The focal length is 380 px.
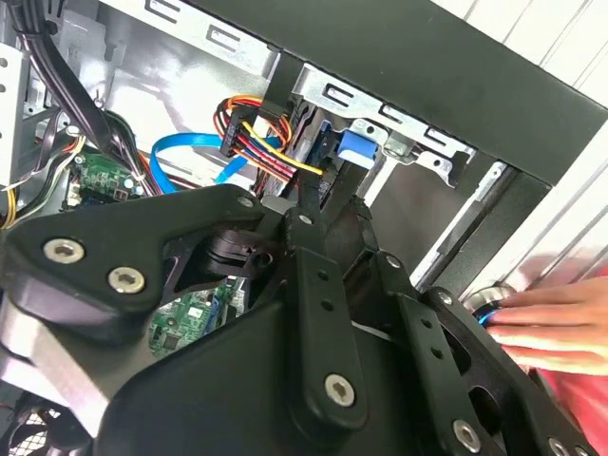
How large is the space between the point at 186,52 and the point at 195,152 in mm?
81

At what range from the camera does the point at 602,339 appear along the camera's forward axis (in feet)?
1.12

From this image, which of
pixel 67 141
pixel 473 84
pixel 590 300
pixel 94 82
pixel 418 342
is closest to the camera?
pixel 418 342

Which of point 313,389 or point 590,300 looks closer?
point 313,389

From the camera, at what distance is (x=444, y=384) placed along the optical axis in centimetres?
7.4

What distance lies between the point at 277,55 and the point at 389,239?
0.563ft

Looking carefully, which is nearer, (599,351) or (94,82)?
(94,82)

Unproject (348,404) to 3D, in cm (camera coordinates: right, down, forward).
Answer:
(0.7, 2.9, 6.1)

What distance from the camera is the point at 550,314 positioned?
1.168 feet

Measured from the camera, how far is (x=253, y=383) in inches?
2.56

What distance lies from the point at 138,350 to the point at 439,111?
0.437 ft

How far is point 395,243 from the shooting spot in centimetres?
26.6

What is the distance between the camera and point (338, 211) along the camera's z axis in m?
0.19

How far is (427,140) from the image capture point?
15.8 cm

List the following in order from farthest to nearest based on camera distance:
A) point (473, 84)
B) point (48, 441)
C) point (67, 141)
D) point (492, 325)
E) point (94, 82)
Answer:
point (492, 325) > point (48, 441) > point (67, 141) > point (94, 82) > point (473, 84)

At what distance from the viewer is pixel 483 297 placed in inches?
16.44

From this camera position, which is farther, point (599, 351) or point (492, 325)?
point (492, 325)

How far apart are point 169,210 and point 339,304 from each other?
0.05 meters

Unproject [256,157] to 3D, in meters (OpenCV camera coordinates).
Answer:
(-0.021, -0.032, 0.172)

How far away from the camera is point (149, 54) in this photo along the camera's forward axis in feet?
0.95

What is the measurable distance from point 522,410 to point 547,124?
0.12m

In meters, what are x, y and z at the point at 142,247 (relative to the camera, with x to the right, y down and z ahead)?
(-0.032, 0.004, 0.076)

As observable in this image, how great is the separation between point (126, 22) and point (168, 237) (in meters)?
0.27
